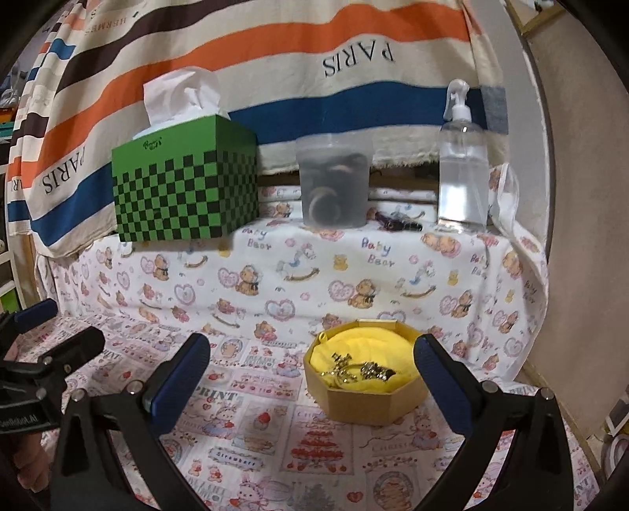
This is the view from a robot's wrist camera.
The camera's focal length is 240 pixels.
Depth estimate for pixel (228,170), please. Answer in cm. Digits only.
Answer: 23.9
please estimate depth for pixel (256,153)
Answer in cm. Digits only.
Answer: 32.3
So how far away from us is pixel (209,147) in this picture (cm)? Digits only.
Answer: 20.6
